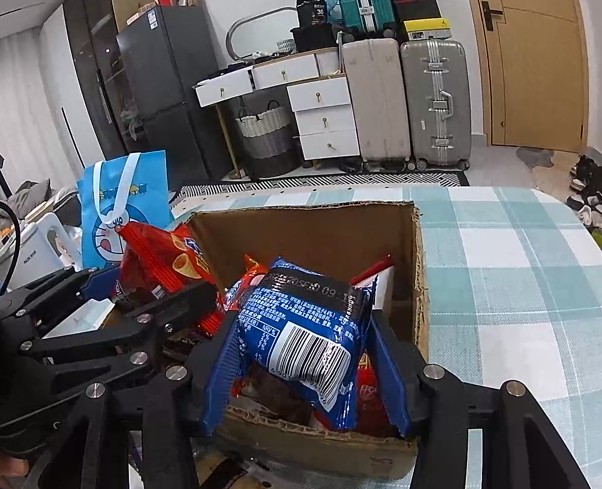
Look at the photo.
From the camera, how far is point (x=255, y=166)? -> I'd say 249.5 cm.
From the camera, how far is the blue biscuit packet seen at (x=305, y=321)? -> I'd say 10.9 cm.
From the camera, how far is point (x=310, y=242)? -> I'd say 25.5 cm.
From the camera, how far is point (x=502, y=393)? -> I'd say 6.1 cm.
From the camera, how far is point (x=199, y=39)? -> I'd say 210.1 cm.
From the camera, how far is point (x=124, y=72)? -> I'd say 215.2 cm.
